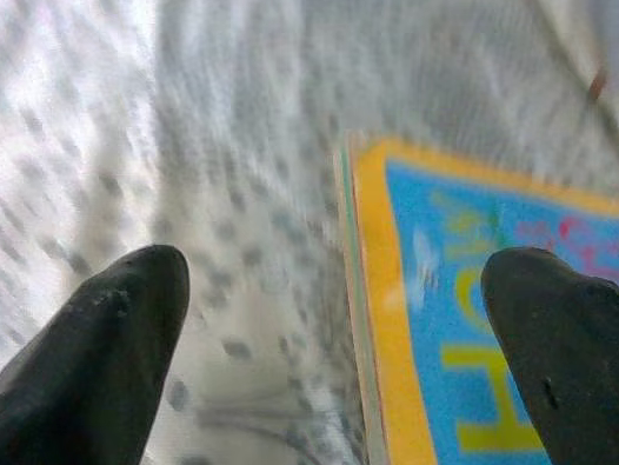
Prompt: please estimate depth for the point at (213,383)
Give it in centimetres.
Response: 14.8 cm.

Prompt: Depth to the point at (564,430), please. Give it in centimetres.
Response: 7.3 cm.

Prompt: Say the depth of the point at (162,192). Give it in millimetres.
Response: 185 mm.

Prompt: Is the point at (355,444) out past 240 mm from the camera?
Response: Nope.

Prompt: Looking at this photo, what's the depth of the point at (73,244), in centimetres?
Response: 16.2 cm.

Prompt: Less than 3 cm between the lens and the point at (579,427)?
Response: Nope.

